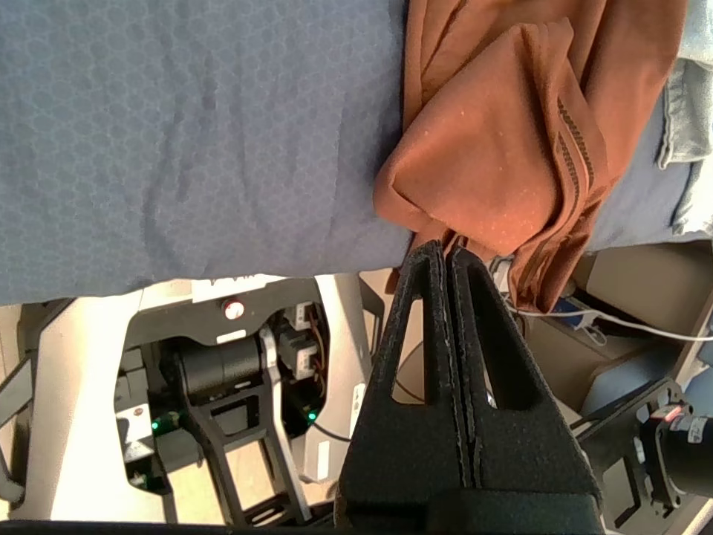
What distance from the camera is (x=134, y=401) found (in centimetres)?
64.5

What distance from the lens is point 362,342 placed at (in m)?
0.832

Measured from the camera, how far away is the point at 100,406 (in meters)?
0.589

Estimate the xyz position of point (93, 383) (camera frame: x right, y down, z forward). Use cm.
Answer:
(-29.6, 13.2, 57.6)

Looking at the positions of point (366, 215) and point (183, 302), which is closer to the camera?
point (366, 215)

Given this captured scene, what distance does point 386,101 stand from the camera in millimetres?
268

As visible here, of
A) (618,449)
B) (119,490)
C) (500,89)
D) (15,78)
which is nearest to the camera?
(15,78)

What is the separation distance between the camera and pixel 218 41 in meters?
0.213

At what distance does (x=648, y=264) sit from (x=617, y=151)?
1.039 meters

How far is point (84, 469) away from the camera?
2.014ft

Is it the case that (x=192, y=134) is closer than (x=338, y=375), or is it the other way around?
(x=192, y=134)

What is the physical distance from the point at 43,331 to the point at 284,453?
0.384m

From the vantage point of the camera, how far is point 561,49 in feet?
0.847

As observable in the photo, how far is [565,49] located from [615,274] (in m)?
1.185

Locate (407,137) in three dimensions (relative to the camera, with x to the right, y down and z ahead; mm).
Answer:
(28, -70, 261)

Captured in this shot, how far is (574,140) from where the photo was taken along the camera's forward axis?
0.954 ft

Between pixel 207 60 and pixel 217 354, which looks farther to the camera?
pixel 217 354

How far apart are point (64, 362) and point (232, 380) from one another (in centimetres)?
23.2

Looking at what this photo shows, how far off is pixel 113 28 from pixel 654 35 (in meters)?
0.325

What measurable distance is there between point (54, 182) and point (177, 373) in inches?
20.88

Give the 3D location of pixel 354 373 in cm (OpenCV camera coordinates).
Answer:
(0.0, 18.3, 84.3)

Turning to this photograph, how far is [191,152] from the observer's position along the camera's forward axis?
0.233 m

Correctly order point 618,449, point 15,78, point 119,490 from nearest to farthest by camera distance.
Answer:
point 15,78
point 618,449
point 119,490
